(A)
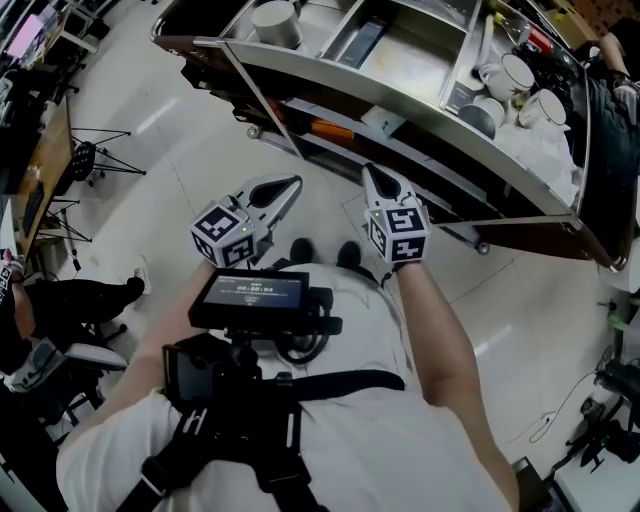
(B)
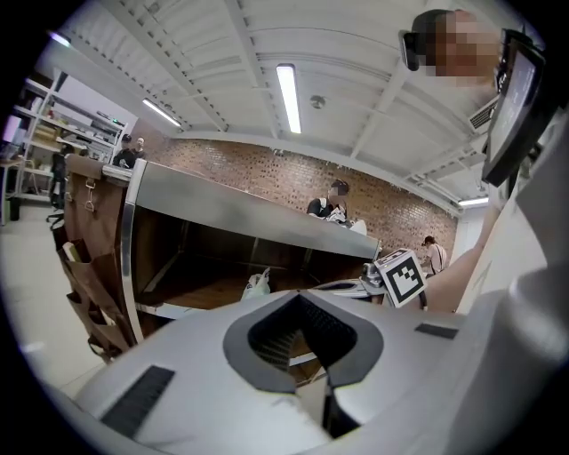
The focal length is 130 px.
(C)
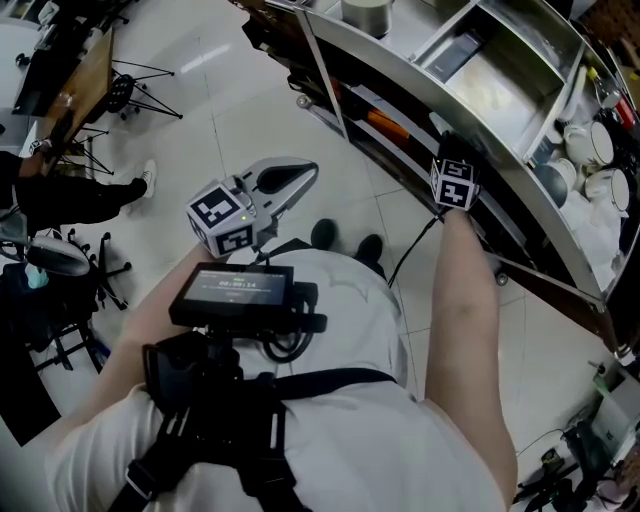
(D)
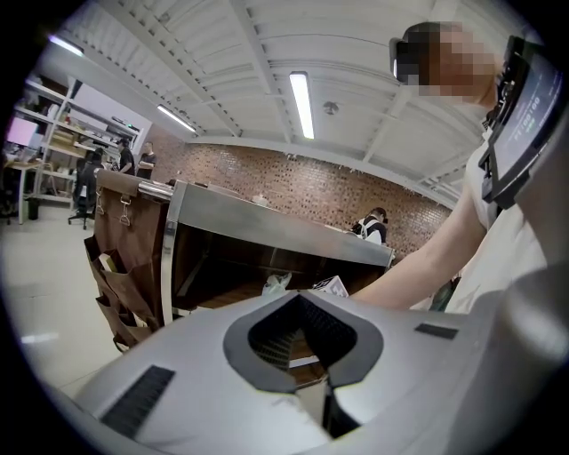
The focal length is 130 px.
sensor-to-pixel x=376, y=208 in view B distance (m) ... 2.39
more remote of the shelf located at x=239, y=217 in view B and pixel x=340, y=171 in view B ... pixel x=340, y=171 in view B
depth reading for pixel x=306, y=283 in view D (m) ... 0.69
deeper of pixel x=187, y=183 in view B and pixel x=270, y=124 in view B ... pixel x=270, y=124 in view B
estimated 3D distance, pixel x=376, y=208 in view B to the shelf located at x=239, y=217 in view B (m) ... 2.86
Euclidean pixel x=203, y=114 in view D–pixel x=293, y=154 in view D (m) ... 2.25
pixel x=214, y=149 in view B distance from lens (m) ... 2.63
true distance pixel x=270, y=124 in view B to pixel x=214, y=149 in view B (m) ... 1.46
